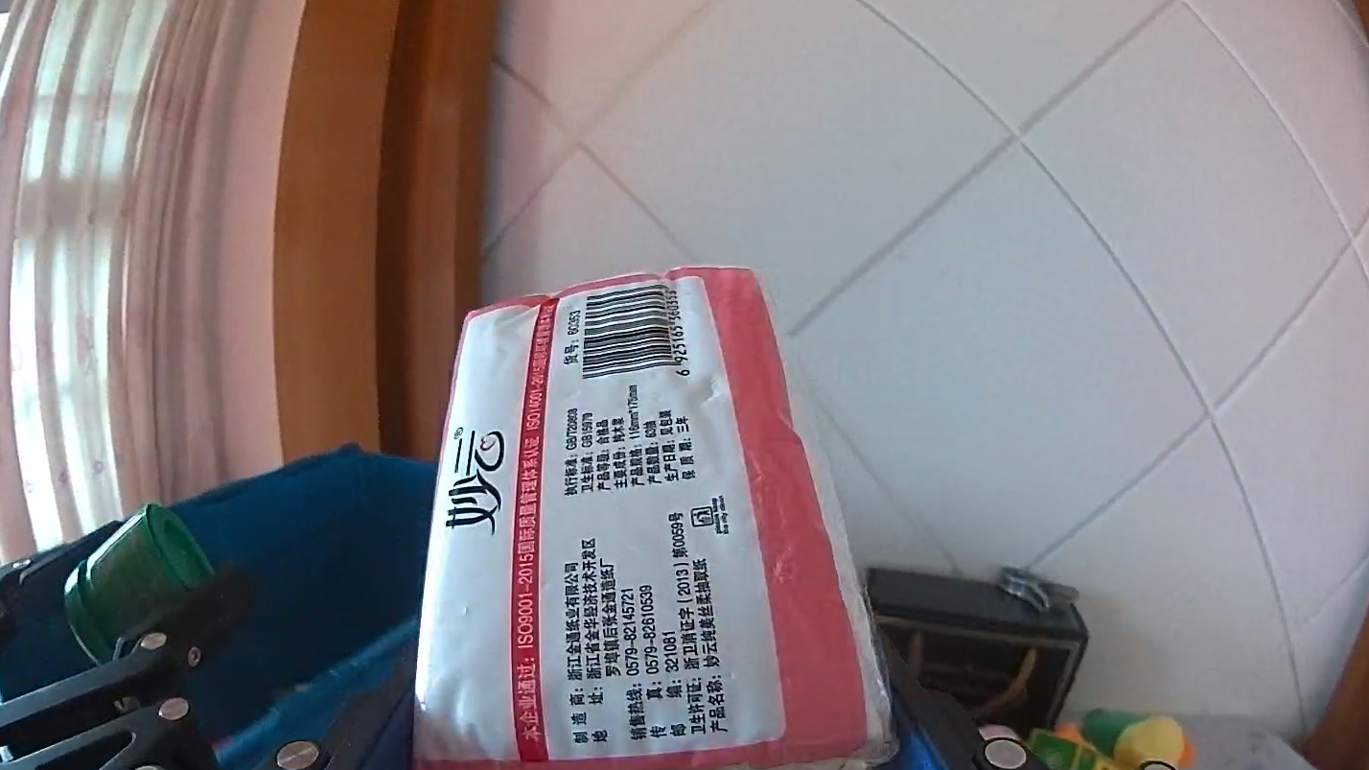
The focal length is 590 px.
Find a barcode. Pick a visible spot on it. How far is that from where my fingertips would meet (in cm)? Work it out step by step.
Where the fingertips would meet: at (658, 635), depth ≈ 12.9 cm
Barcode: at (628, 326), depth ≈ 12.6 cm
Ahead = object depth - fingertip depth = 12.6 - 12.9 = -0.3 cm
Right of the fingertips ≈ -0.7 cm
Down from the fingertips ≈ -6.8 cm
Straight-line distance = √(ahead² + right² + down²) = √((-0.3)² + (-0.7)² + (-6.8)²) = 6.8 cm
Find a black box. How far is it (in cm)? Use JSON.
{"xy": [975, 641], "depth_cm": 55.9}
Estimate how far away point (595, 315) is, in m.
0.129
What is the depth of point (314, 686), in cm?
23.9
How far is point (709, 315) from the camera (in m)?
0.126
